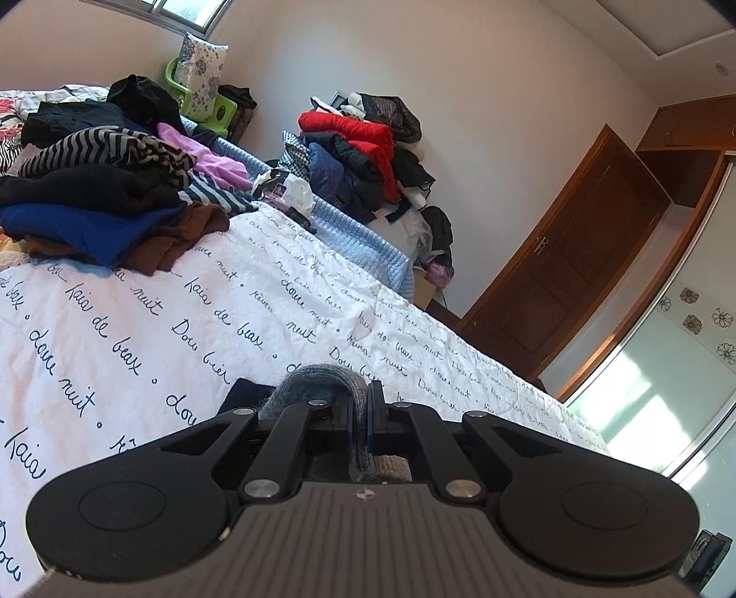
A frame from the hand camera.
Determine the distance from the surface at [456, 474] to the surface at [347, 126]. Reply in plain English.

approx 1.85 meters

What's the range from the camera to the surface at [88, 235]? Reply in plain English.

Close to 0.27 meters.

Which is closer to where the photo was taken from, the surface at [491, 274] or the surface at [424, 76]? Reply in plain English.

That would be the surface at [424, 76].

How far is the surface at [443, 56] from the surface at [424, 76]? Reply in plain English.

Close to 0.22 meters.

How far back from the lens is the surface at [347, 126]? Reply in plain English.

Depth: 1.62 meters.

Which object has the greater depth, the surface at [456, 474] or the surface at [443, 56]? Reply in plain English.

The surface at [443, 56] is the more distant one.

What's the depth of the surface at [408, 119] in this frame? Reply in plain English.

1.76 meters from the camera.

